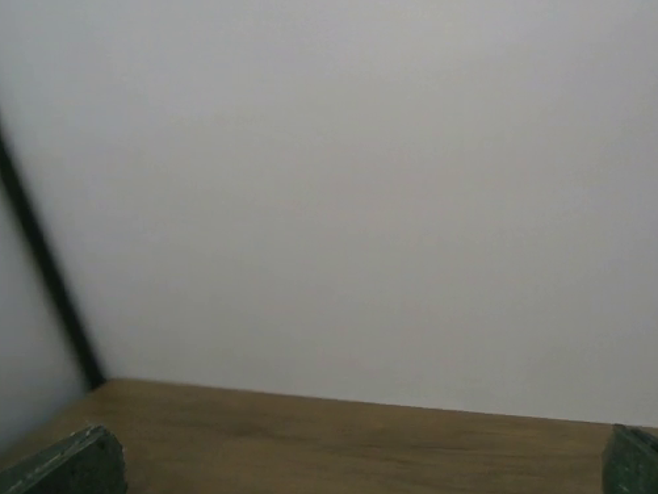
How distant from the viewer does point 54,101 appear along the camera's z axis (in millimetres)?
760

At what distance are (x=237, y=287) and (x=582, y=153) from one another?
1.532ft

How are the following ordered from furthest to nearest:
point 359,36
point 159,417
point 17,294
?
point 17,294, point 159,417, point 359,36

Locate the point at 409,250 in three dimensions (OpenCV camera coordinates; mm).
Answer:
(90, 4, 572)

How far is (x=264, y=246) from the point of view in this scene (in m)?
0.669

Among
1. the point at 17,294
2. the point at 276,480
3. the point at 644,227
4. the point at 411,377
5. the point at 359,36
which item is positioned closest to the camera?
the point at 644,227

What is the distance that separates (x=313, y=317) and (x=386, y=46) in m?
0.342

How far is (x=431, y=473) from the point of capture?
1.720 feet

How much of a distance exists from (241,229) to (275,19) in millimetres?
258

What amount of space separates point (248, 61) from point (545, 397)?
0.501 meters

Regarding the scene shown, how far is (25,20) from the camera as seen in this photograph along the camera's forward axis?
0.728 meters

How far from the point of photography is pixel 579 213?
0.471 metres

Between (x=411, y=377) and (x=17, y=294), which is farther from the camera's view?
(x=17, y=294)

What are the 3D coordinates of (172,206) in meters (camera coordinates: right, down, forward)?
(-0.215, -0.055, 0.723)

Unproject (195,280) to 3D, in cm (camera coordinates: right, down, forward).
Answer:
(-19.5, 4.9, 75.6)

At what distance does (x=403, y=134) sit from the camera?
527 millimetres

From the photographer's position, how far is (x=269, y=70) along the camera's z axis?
1.881 feet

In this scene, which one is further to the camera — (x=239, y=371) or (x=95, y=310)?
(x=95, y=310)

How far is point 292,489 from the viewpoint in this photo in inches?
21.74

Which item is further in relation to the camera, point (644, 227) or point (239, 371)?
point (239, 371)

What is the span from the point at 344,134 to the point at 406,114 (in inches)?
2.91

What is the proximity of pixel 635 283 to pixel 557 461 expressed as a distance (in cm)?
19.5

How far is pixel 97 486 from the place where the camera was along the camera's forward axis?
0.283ft
